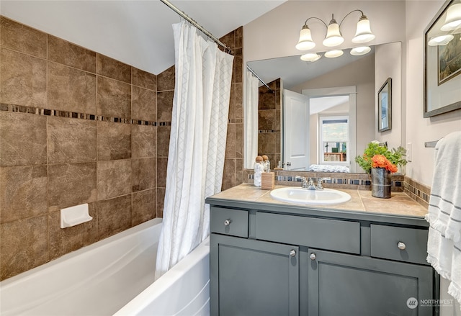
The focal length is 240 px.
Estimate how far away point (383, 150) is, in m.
1.576
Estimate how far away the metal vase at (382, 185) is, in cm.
150.6
